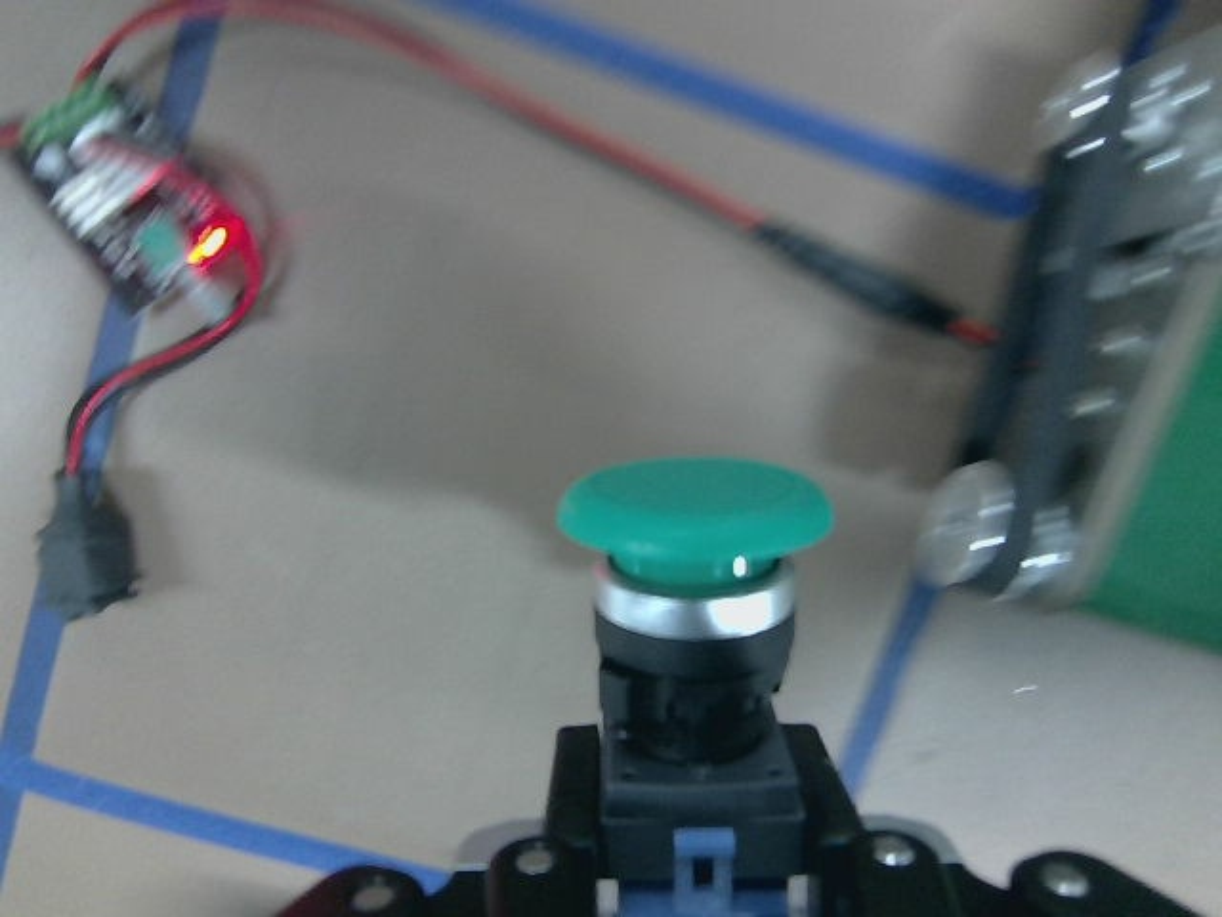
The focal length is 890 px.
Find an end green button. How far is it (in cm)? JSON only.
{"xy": [680, 524], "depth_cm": 12.4}
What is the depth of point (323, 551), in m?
0.252
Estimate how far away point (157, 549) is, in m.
0.249
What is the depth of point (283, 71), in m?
0.232
